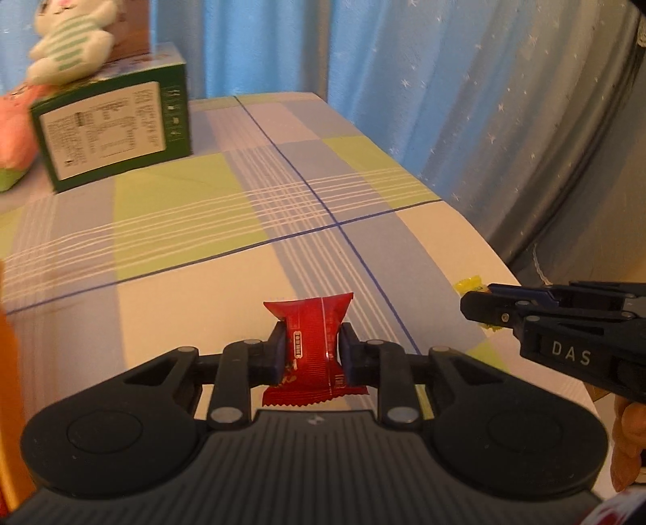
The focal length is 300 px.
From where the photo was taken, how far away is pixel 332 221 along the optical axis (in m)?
0.308

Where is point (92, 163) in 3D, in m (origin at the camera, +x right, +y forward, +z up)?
(-0.274, 0.284, 0.113)

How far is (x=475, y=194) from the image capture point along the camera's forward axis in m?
0.945

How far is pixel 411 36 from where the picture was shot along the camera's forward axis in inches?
20.86

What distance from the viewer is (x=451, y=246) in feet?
1.027

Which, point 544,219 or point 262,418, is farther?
point 544,219

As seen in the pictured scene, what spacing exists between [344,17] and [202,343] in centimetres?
66.3

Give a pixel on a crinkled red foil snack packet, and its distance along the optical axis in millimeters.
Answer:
[311,347], 130 millimeters

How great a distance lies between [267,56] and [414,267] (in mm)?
584

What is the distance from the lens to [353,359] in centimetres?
10.0

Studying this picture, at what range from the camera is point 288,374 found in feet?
0.405

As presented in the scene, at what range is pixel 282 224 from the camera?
0.965 feet

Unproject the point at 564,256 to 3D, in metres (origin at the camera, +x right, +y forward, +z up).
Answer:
(0.907, 0.819, -0.004)

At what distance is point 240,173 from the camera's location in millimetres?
341

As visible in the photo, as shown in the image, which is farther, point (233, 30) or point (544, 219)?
point (544, 219)

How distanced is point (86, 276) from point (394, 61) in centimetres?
72.5

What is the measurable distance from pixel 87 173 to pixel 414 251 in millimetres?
399

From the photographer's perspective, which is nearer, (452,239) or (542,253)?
(452,239)
